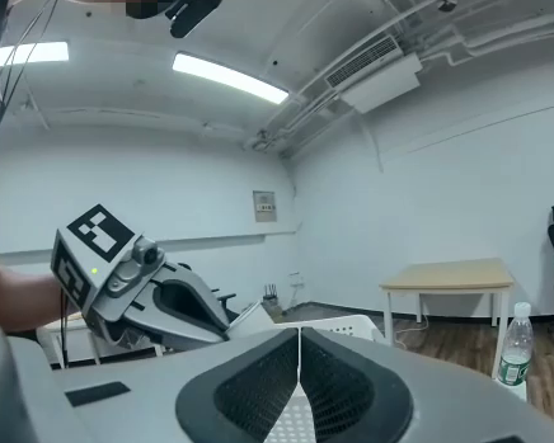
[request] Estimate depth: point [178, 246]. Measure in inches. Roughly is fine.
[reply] Looks like 100 in.
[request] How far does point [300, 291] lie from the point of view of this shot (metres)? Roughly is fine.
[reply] Looks like 3.46 m.
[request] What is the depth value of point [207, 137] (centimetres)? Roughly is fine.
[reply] The depth is 303 cm.
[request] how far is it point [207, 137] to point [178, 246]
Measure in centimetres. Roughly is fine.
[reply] ~180 cm
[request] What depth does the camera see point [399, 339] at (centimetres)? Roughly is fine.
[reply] 160 cm from the camera.
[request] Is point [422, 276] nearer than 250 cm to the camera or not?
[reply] Yes.
